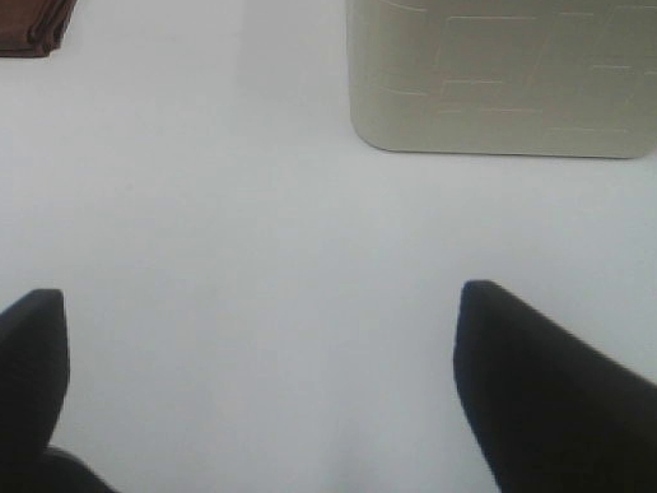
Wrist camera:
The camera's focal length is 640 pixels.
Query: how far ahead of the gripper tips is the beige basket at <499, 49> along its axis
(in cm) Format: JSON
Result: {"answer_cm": 26.5}
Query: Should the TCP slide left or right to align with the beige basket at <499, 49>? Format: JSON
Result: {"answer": "right"}
